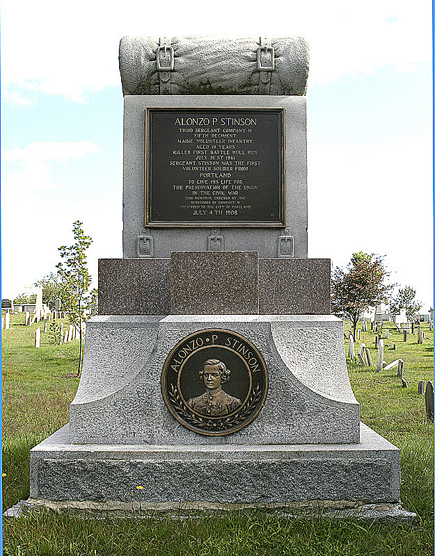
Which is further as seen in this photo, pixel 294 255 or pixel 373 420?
pixel 373 420

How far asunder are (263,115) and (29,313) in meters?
20.1

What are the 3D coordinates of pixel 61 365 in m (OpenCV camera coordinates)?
(-3.64, 2.05, 12.97)

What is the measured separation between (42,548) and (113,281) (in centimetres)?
208

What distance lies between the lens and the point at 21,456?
17.7 feet

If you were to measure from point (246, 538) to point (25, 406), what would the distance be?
19.6 ft

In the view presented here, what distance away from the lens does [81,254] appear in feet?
37.9

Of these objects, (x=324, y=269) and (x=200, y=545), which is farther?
(x=324, y=269)

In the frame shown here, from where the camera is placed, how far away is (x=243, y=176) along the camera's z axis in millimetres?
5000

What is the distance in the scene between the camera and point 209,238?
5000 millimetres

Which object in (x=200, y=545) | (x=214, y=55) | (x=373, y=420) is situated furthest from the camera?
(x=373, y=420)

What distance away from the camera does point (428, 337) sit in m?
21.5

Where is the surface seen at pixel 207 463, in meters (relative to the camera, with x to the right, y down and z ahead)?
(-0.07, 1.32, 3.96)

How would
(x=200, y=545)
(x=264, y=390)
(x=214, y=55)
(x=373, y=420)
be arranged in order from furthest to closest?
(x=373, y=420) → (x=214, y=55) → (x=264, y=390) → (x=200, y=545)

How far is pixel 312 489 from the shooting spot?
13.0 ft

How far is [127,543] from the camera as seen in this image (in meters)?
3.49

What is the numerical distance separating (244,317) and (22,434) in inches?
142

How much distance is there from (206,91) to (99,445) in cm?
321

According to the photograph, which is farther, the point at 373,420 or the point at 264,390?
the point at 373,420

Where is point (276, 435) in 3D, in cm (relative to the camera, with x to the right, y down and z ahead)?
(44, 118, 416)

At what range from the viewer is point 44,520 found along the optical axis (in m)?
3.73

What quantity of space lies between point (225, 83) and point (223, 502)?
353 centimetres

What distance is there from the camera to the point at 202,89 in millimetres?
5078
